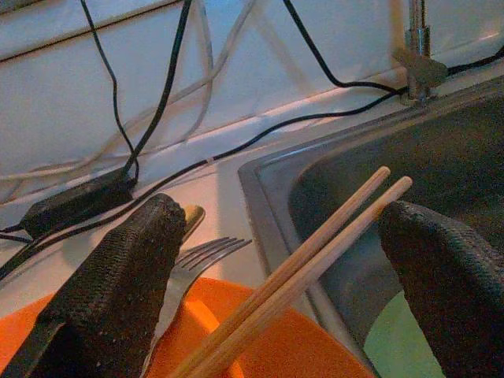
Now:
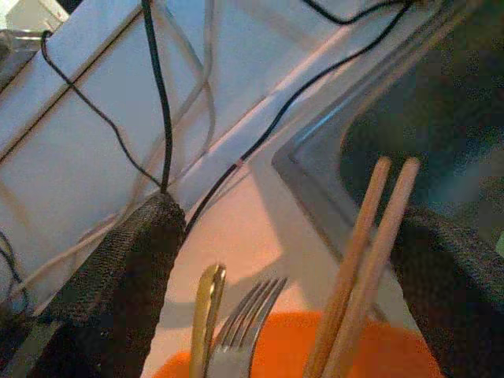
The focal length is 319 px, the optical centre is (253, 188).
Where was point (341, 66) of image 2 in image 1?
[326, 117]
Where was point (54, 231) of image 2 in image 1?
[9, 152]
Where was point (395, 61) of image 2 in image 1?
[366, 131]
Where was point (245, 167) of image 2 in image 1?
[213, 166]
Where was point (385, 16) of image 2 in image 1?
[371, 96]
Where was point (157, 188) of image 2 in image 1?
[129, 153]
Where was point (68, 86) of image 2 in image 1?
[90, 30]
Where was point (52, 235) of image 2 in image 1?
[5, 154]
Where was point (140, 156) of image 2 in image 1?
[125, 118]
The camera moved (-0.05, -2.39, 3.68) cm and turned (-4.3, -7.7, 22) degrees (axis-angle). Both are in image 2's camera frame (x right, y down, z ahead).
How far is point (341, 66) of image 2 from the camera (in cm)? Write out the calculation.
Match in image 1: (326, 117)
Lens distortion: small
Without the rotation = (326, 117) rotated by (4.3, 7.7, -22) degrees = (335, 57)
Shift in y = 57 - 66 = -9 px, too small to triangulate
Depth by eye ≈ 39.0 cm
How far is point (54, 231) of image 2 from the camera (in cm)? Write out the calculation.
Match in image 1: (9, 152)
Lens distortion: small
Without the rotation = (9, 152) rotated by (4.3, 7.7, -22) degrees = (70, 211)
Shift in y = 211 - 231 = -20 px
Pixels from centre = 211 - 188 = 23 px
Depth = (focal length * move down - pixels from centre * move ahead) / shift = (319 * (-2.39) - 23 * 3.68) / (-20) = (-762.41 - 84.64) / (-20) = -847.05 / (-20) = 42.4 cm
